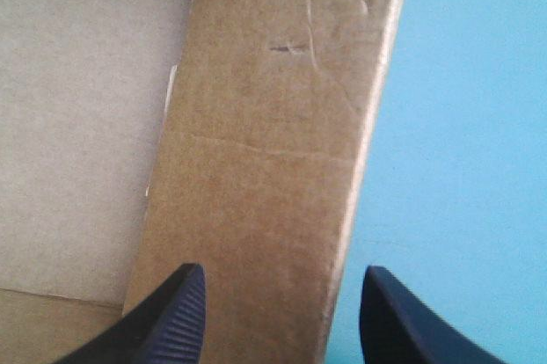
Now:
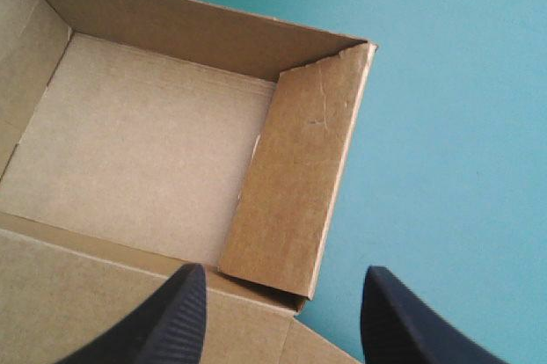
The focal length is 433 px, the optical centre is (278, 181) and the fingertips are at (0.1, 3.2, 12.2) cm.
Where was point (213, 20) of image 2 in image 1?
out of view
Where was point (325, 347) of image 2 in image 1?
out of view
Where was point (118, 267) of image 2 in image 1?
out of view
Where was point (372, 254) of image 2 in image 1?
[384, 258]
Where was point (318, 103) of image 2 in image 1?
out of view
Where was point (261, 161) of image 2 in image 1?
[182, 124]
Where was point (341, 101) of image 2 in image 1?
out of view
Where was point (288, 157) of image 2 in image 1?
[234, 128]
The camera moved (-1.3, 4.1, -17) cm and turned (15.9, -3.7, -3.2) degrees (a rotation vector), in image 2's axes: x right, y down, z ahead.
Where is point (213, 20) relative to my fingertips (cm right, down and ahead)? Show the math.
Same point in image 1: out of view, so can't triangulate
Depth ≈ 32.7 cm
Right of the camera = (x - centre x) * depth / focal length = (213 - 278) * 32.7 / 433 = -4.9 cm
Down from the camera = (y - centre y) * depth / focal length = (20 - 181) * 32.7 / 433 = -12.2 cm
From the fingertips = (right, down, depth) - fingertips = (-4.9, -12.2, 32.7) - (0.1, 3.2, 12.2) = (-5.0, -15.4, 20.5) cm
Would the fingertips close on that exact spot? no
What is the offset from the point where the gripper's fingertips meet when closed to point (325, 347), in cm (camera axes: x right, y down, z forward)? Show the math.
Same point in image 1: out of view, so can't triangulate
Depth ≈ 25.8 cm
Right of the camera = (x - centre x) * depth / focal length = (325 - 278) * 25.8 / 433 = 2.8 cm
Down from the camera = (y - centre y) * depth / focal length = (347 - 181) * 25.8 / 433 = 9.9 cm
From the fingertips = (right, down, depth) - fingertips = (2.8, 9.9, 25.8) - (0.1, 3.2, 12.2) = (2.7, 6.7, 13.6) cm
Would the fingertips close on that exact spot? no
